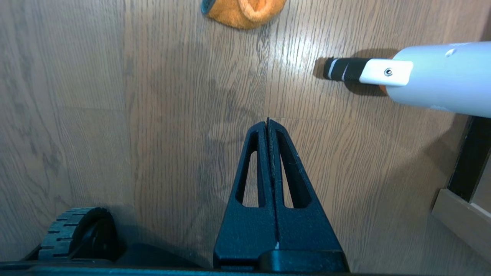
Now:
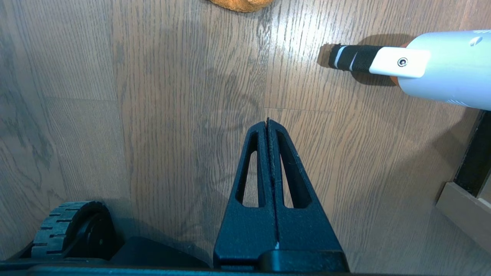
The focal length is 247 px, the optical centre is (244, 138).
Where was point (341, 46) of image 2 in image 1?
[334, 58]
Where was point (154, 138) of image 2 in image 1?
[159, 145]
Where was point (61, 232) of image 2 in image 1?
[67, 235]
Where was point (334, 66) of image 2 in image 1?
[328, 77]
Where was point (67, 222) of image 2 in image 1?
[74, 226]
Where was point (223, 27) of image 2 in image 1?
[226, 43]
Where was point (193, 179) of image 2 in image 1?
[195, 186]
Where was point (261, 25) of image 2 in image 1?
[260, 40]
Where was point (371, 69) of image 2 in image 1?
[361, 79]
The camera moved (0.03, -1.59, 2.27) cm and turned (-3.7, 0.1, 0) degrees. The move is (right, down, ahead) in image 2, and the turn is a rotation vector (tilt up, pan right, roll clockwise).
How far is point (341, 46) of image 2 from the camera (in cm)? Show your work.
Same point in image 1: (334, 58)
Lens distortion: small
With the camera's turn undone = (334, 58) rotated by (3.7, -0.1, 0) degrees = (336, 40)
Parallax in y = 40 − 46 = -6 px, too small to triangulate
Depth by eye ≈ 34.0 cm
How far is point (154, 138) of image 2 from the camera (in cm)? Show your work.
Same point in image 1: (159, 145)
Lens distortion: small
With the camera's turn undone = (159, 145) rotated by (3.7, -0.1, 0) degrees = (158, 129)
Parallax in y = 129 − 138 = -9 px, too small to triangulate
Depth by eye ≈ 44.8 cm
